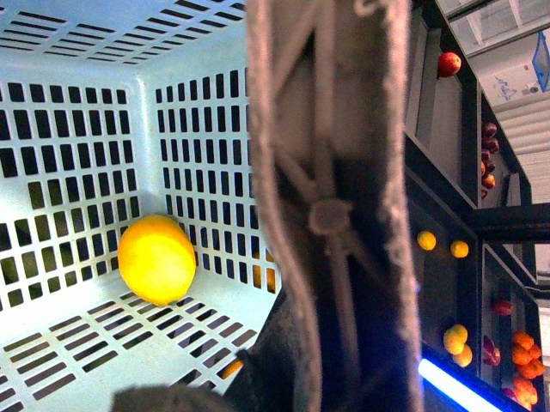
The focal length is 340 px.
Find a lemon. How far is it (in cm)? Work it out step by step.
Location: (155, 259)
Endpoints: (130, 224), (183, 295)
Size in the image = sqrt((183 - 130)^2 + (295 - 224)^2) = 89 px
Physical size ≈ 7.8 cm
Depth = focal length * physical size / size in the image = 340 * 7.8 / 89 = 29.8 cm
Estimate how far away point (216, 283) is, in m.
0.32
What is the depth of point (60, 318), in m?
0.28
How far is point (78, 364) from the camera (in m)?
0.24
